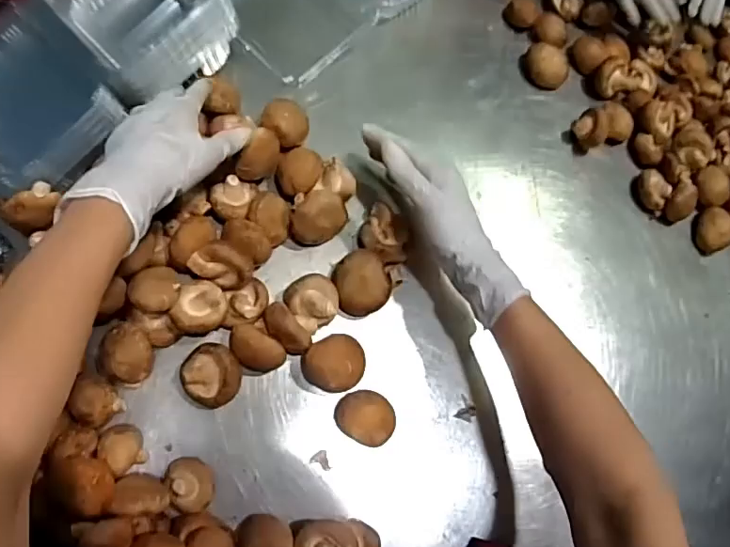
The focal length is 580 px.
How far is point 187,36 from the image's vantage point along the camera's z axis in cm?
45.2

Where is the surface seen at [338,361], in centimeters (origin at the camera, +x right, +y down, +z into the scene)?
(-2.0, 6.9, 45.4)

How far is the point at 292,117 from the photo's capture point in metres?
0.511

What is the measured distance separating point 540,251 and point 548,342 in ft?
0.573

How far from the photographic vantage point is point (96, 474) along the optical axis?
1.204ft

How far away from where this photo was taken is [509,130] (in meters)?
0.577

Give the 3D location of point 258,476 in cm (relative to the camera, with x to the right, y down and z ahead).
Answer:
(-8.2, 16.9, 45.4)

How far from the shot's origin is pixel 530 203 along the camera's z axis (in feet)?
1.807

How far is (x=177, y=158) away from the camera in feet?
1.218

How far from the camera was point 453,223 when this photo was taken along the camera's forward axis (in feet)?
1.405

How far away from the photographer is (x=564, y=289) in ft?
1.753

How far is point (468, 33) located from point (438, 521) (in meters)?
0.500

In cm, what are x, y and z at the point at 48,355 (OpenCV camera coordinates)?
(-15.3, 4.3, 25.3)

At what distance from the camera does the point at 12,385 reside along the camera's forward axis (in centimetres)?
22.9

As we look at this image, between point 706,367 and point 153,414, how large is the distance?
1.797 feet
